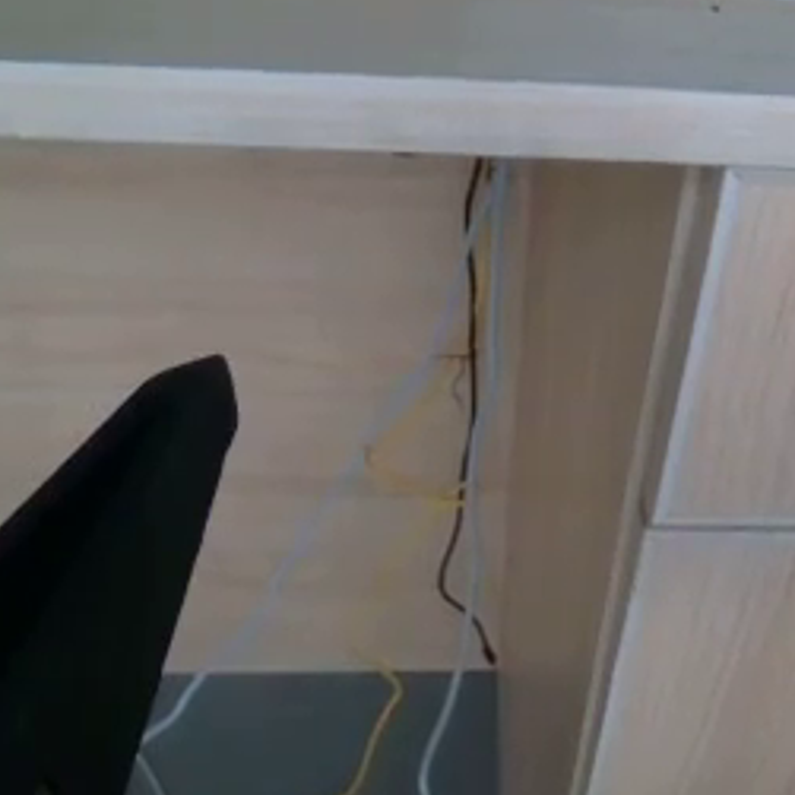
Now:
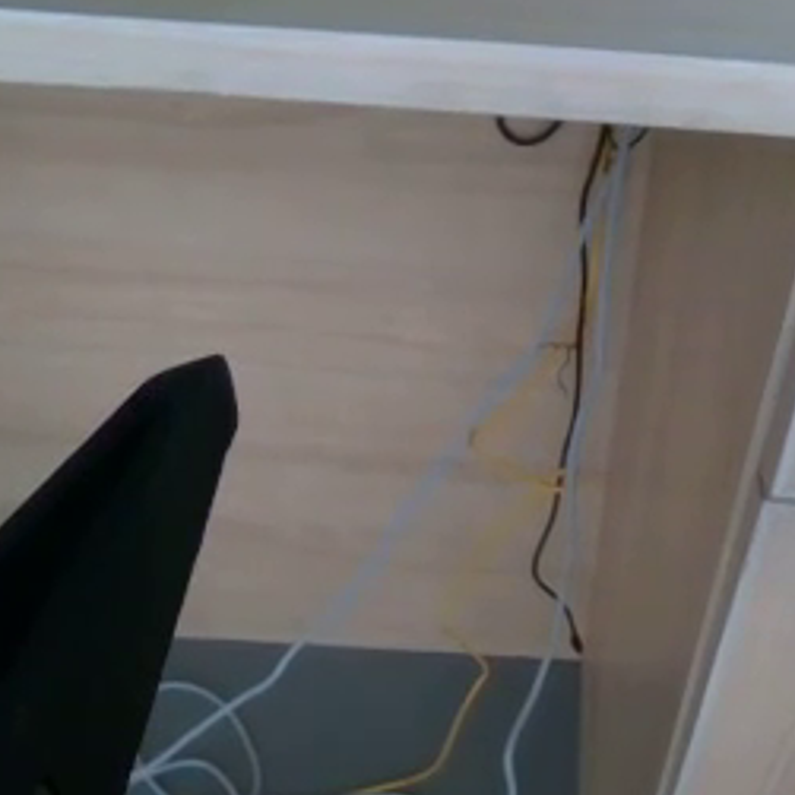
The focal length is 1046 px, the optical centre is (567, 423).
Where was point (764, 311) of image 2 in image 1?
[637, 334]
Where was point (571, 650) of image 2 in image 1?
[484, 661]
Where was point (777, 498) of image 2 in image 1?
[658, 526]
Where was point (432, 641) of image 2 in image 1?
[342, 662]
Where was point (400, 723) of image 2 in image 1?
[313, 749]
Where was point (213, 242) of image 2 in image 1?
[82, 266]
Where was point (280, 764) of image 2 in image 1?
out of view
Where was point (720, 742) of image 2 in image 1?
[624, 767]
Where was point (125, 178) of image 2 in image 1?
out of view
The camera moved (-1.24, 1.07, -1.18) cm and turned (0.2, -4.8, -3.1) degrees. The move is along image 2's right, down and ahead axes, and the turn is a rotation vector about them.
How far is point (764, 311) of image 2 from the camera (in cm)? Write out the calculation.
In image 1: (637, 334)
Lens distortion: small
Without the rotation = (637, 334) rotated by (-0.2, 4.8, 3.1) degrees = (730, 343)
Disparity in x = 730 - 764 = -34 px
Pixels from centre = 730 - 567 = 163 px
Depth = (focal length * move right - pixels from centre * move ahead) / disparity = (1046 * (-1.24) - 163 * (-1.18)) / (-34) = (-1297.04 - (-192.34)) / (-34) = -1104.7 / (-34) = 32.5 cm
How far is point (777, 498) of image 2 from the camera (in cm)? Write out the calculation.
In image 1: (658, 526)
Lens distortion: small
Without the rotation = (658, 526) rotated by (-0.2, 4.8, 3.1) degrees = (741, 538)
Disparity in y = 538 - 498 = 40 px
Pixels from centre = 538 - 423 = 115 px
Depth = (focal length * move down - pixels from centre * move ahead) / disparity = (1046 * 1.07 - 115 * (-1.18)) / 40 = (1119.22 - (-135.7)) / 40 = 1254.92 / 40 = 31.4 cm
